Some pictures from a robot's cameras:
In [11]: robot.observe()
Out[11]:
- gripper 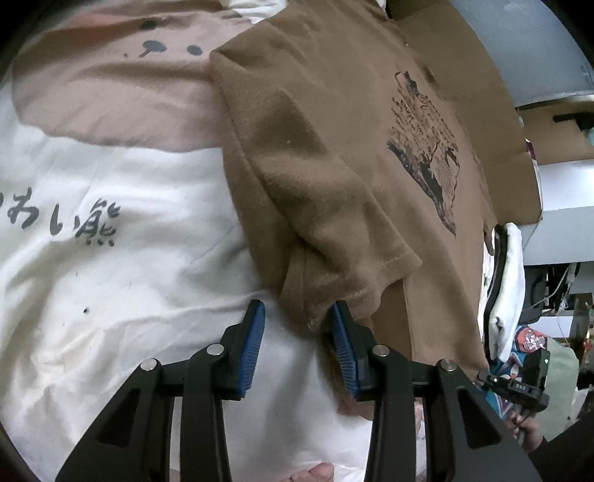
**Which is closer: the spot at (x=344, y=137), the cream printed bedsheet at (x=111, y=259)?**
cream printed bedsheet at (x=111, y=259)

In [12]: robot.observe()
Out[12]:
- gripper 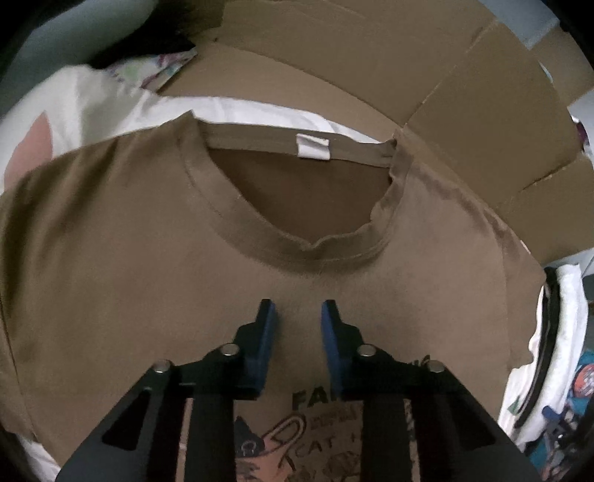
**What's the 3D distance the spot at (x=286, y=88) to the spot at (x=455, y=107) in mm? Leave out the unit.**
205

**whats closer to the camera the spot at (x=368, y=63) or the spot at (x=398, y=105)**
spot at (x=368, y=63)

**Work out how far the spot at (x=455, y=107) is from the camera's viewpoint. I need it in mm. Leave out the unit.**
174

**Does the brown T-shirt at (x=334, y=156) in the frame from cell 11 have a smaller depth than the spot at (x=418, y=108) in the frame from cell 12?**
yes

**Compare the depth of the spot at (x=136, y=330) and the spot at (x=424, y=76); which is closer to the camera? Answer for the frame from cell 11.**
spot at (x=136, y=330)

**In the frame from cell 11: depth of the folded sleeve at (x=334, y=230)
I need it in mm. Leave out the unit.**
107

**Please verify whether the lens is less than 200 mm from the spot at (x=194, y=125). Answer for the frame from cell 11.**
yes

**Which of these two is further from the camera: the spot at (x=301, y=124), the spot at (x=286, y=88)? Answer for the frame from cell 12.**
spot at (x=286, y=88)

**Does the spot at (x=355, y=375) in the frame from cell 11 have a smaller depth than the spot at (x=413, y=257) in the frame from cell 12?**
yes

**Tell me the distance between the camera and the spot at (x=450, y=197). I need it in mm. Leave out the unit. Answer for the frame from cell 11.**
269

